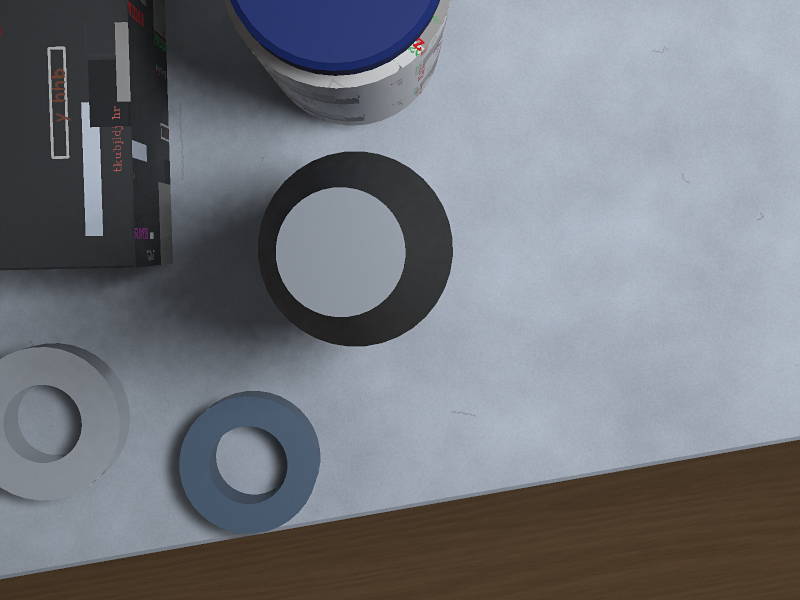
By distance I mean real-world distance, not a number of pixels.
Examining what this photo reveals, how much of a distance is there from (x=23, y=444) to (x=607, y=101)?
283mm

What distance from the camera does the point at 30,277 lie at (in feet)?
1.69

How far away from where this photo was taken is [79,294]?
515mm

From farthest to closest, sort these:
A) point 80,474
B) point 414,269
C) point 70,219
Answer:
point 80,474, point 70,219, point 414,269

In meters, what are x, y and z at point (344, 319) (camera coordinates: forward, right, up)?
(0.349, -0.016, -0.006)

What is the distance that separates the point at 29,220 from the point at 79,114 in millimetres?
42

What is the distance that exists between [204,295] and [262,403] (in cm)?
5.4

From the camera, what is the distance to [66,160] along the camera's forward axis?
0.44 m

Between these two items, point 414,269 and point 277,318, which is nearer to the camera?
point 414,269

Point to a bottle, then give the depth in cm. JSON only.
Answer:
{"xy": [355, 248], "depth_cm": 28.3}

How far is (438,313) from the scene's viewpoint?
51.5 centimetres

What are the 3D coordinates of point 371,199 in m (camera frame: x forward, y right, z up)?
(0.282, -0.007, 0.023)

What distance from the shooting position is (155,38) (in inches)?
19.15

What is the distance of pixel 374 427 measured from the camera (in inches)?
20.38

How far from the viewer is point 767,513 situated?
1.33 metres

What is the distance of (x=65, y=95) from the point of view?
43.8cm

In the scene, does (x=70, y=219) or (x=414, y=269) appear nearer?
(x=414, y=269)

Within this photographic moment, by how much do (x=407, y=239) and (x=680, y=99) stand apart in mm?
219
